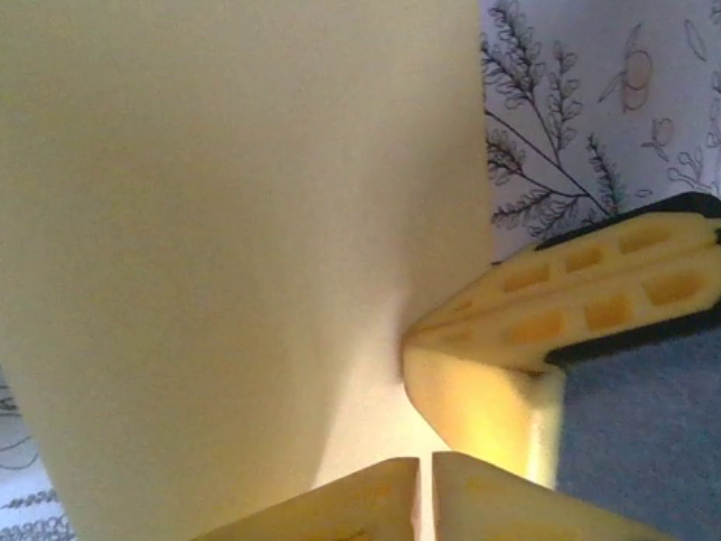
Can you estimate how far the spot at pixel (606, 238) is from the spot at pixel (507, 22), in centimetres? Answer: About 4.7 centimetres.
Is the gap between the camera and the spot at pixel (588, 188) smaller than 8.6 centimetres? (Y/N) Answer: N
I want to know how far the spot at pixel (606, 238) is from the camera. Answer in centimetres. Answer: 11.8 centimetres.
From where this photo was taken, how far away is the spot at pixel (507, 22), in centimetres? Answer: About 11.3 centimetres.
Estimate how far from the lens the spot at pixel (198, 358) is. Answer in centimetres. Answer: Roughly 10.4 centimetres.
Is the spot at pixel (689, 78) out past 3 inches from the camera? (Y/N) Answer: Y
